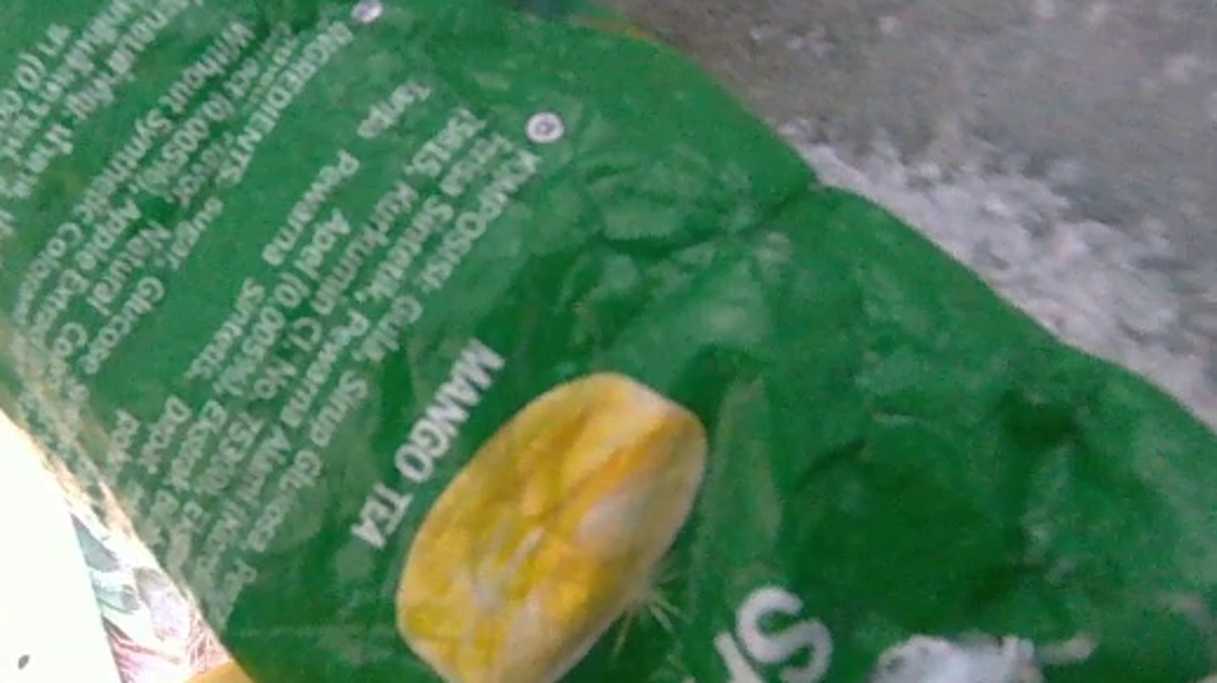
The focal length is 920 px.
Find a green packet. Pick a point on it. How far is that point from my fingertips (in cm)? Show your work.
Where the fingertips would meet: at (483, 655), depth: about 9.3 cm
Green packet: at (640, 508), depth: about 5.2 cm
Ahead = object depth - fingertip depth = 5.2 - 9.3 = -4.1 cm
Right of the fingertips: about 0.8 cm
Down from the fingertips: about -2.4 cm
Straight-line distance = sqrt(ahead^2 + right^2 + down^2) = sqrt((-4.1)^2 + 0.8^2 + (-2.4)^2) = 4.8 cm
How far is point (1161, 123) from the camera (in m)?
0.062
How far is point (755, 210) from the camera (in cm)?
5.8
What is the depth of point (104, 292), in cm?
6.2
